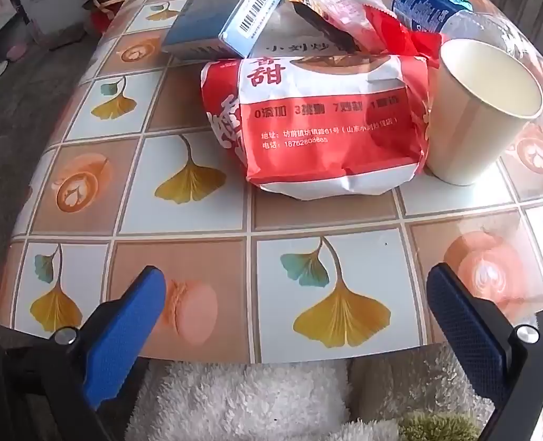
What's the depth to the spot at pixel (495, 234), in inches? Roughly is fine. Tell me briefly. Seen from the camera, the spot at pixel (495, 234) lies at a depth of 7 in.
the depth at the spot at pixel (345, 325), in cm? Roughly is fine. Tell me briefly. Measured from the camera, the spot at pixel (345, 325) is 17 cm away.
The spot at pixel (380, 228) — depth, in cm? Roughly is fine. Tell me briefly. The depth of the spot at pixel (380, 228) is 20 cm.
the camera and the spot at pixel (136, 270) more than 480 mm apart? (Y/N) N
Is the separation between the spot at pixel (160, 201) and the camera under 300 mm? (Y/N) Y
